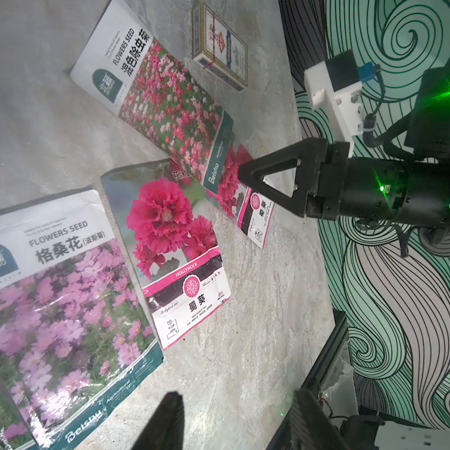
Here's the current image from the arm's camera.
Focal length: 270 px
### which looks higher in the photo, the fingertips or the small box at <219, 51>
the small box at <219, 51>

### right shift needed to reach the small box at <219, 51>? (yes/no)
no

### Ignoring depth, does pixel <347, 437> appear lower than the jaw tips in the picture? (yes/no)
yes

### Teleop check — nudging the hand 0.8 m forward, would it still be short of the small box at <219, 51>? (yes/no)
no

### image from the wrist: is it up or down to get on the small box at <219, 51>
up

